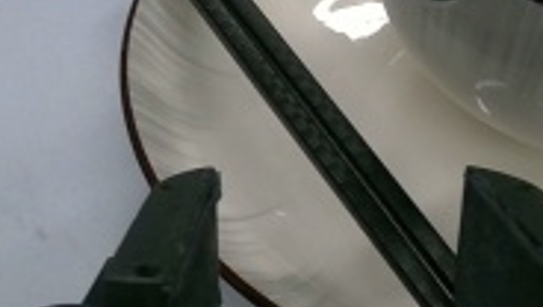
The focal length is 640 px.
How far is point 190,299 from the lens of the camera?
0.08m

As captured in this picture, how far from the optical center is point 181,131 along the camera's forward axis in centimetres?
15.6

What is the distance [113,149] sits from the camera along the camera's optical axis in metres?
0.18

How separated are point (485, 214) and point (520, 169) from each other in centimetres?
8.2

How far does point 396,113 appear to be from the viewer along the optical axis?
0.17 m

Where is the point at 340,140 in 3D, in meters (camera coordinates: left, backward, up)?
(-0.013, -0.117, 0.002)

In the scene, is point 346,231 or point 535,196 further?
point 346,231

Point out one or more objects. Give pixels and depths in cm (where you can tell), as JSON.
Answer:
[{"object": "plate", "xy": [240, 95]}, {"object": "black chopsticks", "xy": [299, 101], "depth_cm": 12.8}]

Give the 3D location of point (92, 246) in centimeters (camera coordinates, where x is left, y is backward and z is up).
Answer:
(4.5, -16.1, -2.4)

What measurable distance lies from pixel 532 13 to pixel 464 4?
0.040 feet

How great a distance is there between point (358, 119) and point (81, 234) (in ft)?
0.26

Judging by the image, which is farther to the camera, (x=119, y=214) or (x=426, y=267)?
(x=119, y=214)

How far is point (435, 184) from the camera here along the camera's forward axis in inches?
6.26

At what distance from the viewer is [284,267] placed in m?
0.14

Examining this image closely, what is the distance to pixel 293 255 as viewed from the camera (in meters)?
0.14

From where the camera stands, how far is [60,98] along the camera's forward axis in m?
0.19

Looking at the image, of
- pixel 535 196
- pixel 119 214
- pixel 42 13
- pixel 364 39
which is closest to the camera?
pixel 535 196
